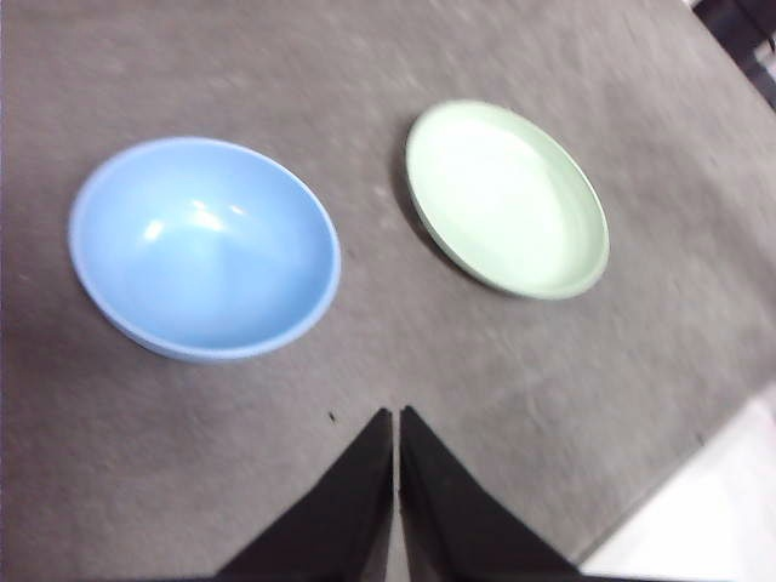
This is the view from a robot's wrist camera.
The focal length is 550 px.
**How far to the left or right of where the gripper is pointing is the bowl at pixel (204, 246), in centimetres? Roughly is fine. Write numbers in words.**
left by twelve centimetres

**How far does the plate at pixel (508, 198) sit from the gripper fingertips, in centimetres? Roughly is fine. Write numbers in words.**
forty-one centimetres

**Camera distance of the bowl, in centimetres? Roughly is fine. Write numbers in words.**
thirty-four centimetres

